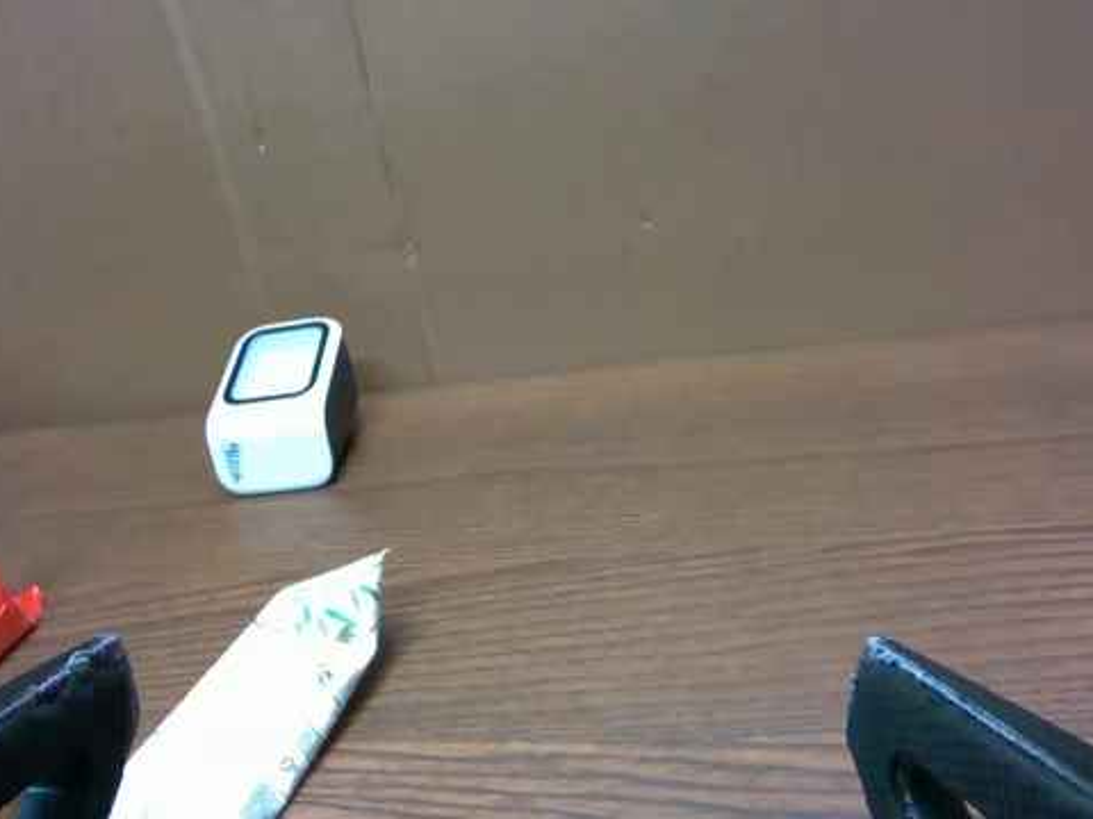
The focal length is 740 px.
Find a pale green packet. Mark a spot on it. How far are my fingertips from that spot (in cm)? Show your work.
Where the fingertips would meet: pixel (486, 677), depth ≈ 9.5 cm
Pale green packet: pixel (217, 765), depth ≈ 27.9 cm
Ahead = object depth - fingertip depth = 27.9 - 9.5 = 18.4 cm
Right of the fingertips ≈ -10.3 cm
Down from the fingertips ≈ 10.2 cm
Straight-line distance = √(ahead² + right² + down²) = √(18.4² + (-10.3)² + 10.2²) = 23.4 cm
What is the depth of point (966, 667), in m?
0.29
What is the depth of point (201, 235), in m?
0.63
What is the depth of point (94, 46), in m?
0.57
